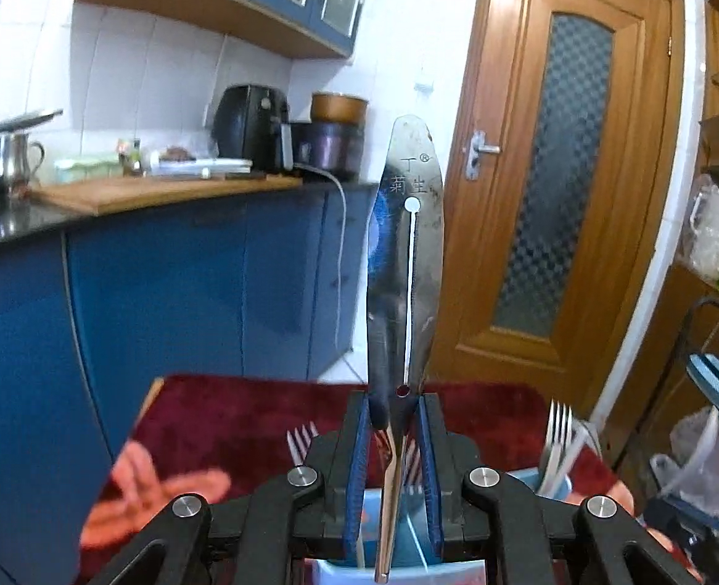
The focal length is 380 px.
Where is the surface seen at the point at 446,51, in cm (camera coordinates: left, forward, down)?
(-31.6, 124.6, -94.5)

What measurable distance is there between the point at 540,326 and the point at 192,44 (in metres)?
1.650

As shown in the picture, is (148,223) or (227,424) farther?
(148,223)

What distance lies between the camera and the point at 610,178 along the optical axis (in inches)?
43.98

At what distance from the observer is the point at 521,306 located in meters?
1.366

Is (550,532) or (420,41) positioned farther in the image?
(420,41)

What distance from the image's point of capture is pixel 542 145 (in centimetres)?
117.0

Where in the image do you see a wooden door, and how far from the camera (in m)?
[554, 160], 1.174 m

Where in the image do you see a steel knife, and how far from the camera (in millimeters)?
(406, 252), 114 millimeters

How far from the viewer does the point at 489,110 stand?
3.873ft

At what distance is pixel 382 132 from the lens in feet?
4.763

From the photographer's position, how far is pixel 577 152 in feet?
3.727

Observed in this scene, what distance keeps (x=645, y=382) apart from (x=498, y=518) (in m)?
1.370

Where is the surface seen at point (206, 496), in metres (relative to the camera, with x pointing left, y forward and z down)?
(0.145, 0.295, 0.184)

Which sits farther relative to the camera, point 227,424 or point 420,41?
point 420,41

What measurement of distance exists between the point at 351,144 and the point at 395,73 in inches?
14.84

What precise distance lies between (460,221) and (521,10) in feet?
2.854

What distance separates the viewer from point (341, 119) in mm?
1299

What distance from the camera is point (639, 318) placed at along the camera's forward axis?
1.181m
